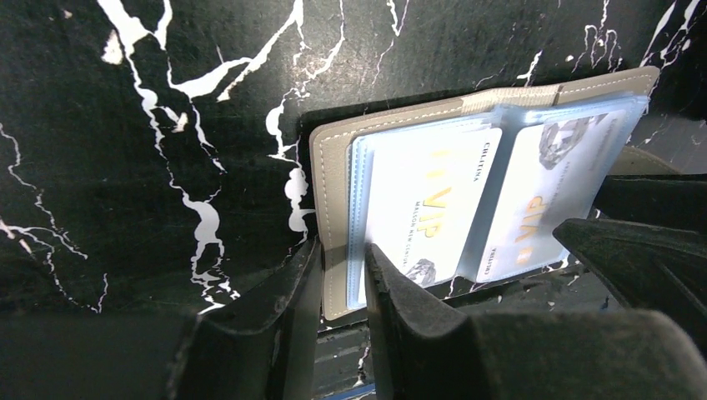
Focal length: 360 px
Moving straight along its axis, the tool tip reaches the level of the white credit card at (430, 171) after 0.016 metres.
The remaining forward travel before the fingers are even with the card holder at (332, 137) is 0.010 metres.
